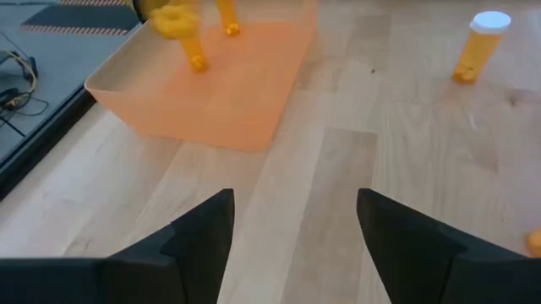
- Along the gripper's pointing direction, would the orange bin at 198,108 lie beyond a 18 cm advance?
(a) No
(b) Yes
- (a)
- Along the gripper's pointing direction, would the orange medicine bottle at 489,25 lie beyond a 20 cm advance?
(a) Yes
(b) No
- (b)
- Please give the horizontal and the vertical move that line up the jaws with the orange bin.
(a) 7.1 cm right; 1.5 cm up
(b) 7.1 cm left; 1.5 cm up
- (b)
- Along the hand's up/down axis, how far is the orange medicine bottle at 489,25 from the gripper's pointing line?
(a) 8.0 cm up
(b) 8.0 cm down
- (a)
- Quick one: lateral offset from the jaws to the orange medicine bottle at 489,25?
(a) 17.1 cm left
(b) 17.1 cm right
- (b)
